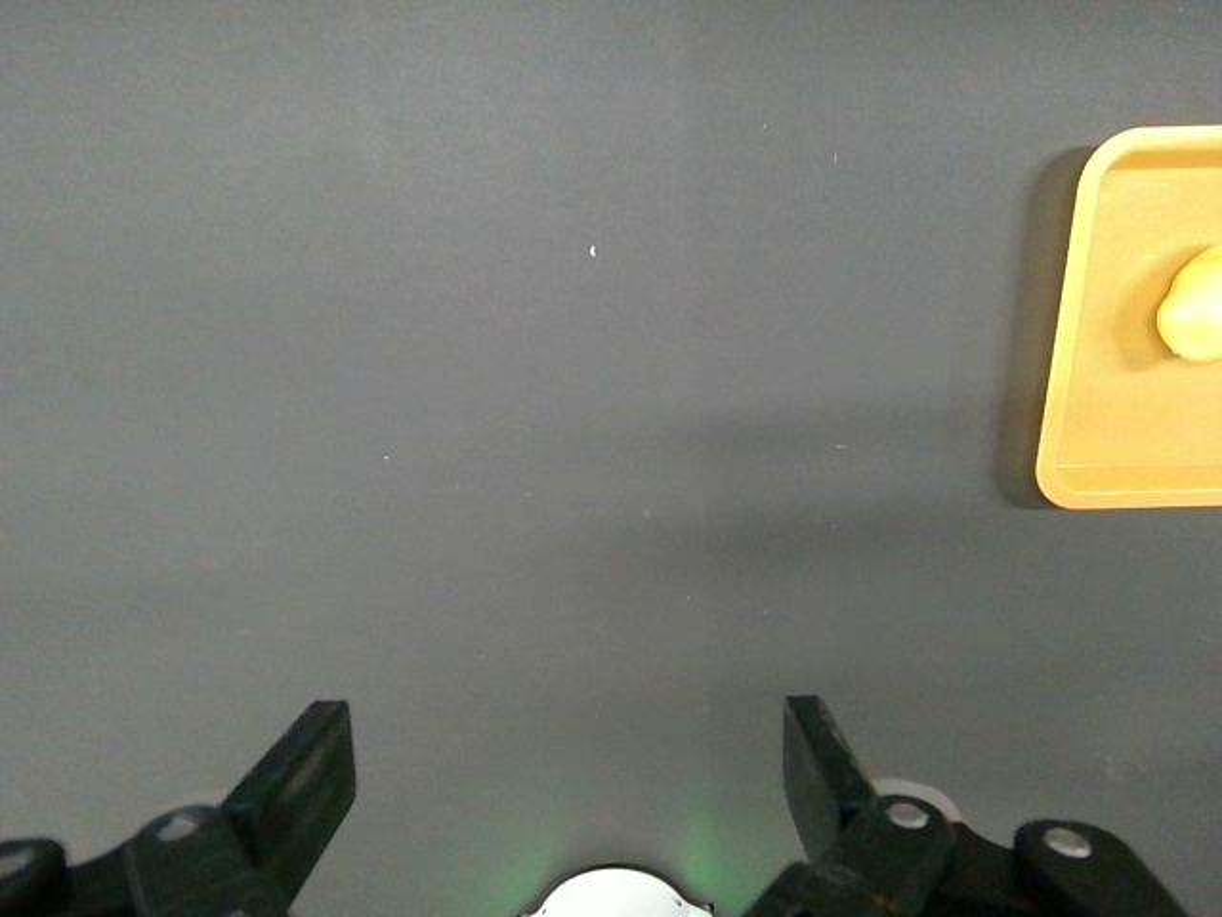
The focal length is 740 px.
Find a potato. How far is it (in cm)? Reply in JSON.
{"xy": [1192, 304], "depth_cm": 50.7}
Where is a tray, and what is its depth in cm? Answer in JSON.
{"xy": [1098, 323], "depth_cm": 53.7}
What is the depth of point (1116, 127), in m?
0.502
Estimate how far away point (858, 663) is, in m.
0.622
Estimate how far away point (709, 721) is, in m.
0.637
